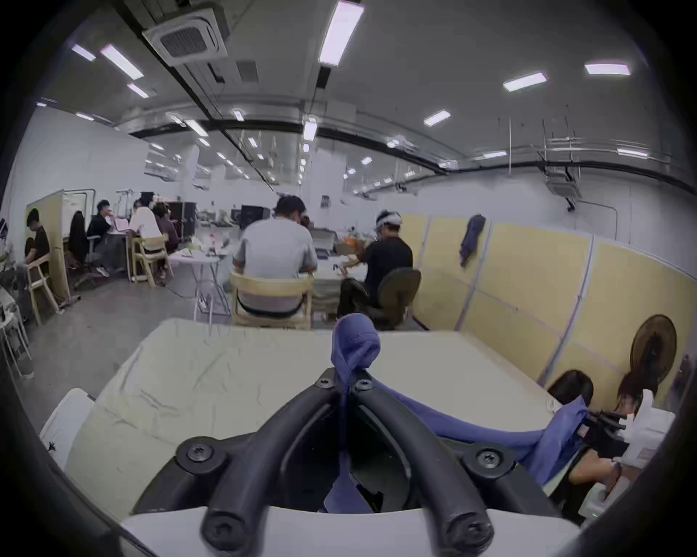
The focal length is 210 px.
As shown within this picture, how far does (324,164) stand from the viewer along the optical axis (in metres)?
5.90

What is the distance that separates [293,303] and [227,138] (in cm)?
713.5

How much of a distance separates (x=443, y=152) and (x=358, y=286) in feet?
26.66

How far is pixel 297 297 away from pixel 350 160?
6944 millimetres

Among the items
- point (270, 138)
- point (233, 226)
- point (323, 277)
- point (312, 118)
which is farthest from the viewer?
point (233, 226)

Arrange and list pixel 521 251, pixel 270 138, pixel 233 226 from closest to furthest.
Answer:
pixel 521 251
pixel 270 138
pixel 233 226

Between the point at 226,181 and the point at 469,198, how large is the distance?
8706 millimetres

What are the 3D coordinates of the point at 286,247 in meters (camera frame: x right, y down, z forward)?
(-0.375, -0.195, 1.199)

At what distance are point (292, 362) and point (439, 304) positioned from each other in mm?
1850

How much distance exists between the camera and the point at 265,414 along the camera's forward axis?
53.3 centimetres

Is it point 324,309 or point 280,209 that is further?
point 324,309

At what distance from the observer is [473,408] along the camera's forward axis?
64.0cm

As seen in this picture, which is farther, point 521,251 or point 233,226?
point 233,226

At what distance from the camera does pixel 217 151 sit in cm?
542.1

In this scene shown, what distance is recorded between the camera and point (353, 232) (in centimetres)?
696.2

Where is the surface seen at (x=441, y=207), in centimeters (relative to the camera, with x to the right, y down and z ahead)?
(377.6, -291.5, 754.2)

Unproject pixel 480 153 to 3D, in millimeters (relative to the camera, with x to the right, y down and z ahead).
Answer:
(5082, -4843, 5916)

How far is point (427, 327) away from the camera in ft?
7.48

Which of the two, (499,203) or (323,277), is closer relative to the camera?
(323,277)

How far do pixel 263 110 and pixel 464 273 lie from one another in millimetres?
6758

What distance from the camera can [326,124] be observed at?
518.5cm

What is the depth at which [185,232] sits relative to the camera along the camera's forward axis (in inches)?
194.21

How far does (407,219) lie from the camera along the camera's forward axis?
2998 mm
